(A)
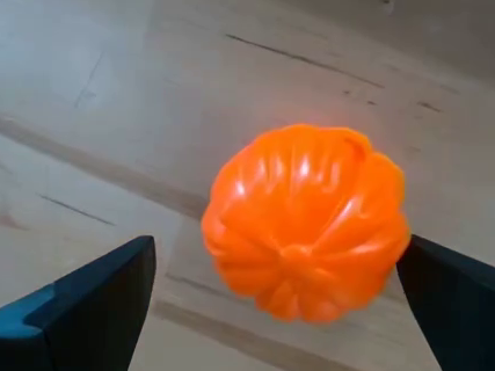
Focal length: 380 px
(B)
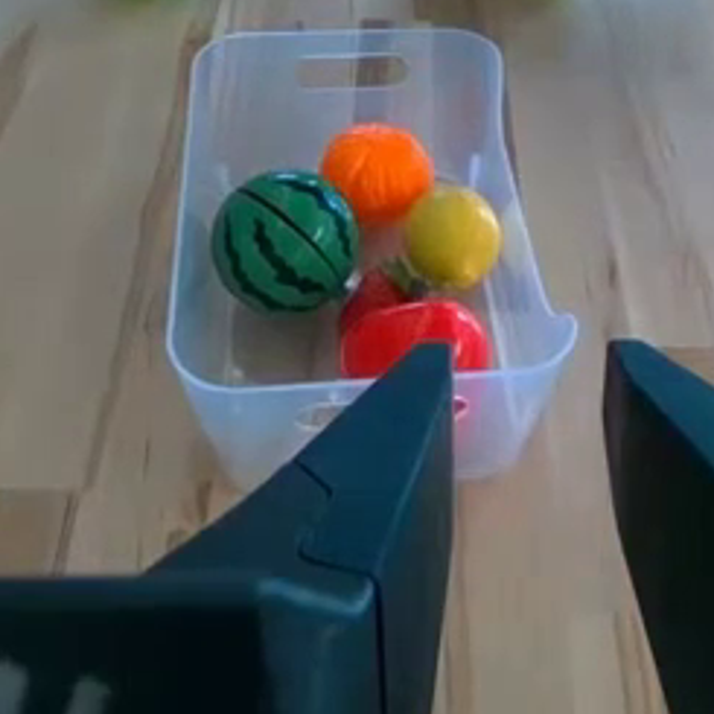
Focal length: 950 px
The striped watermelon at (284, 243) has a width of 6.0 centimetres.
